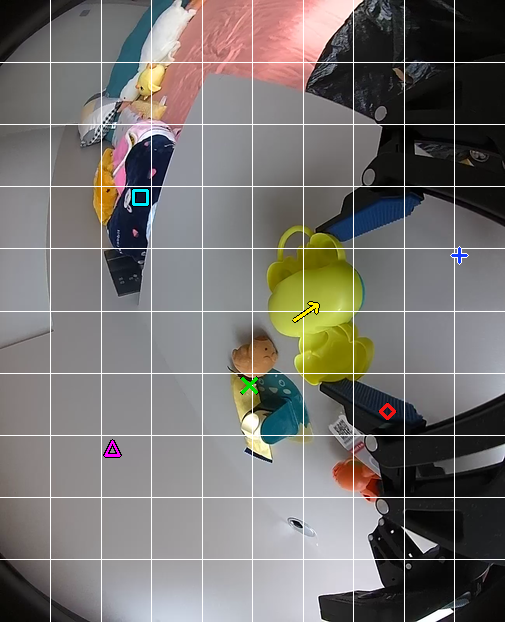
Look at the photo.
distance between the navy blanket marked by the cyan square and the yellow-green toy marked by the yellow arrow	0.467 m
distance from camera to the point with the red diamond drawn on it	0.072 m
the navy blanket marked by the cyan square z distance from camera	0.404 m
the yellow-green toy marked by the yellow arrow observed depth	0.099 m
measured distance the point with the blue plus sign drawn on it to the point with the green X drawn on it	0.232 m
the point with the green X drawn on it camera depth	0.254 m
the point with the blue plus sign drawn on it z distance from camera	0.108 m
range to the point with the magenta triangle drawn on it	0.295 m
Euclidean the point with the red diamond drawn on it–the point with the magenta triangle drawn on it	0.425 m
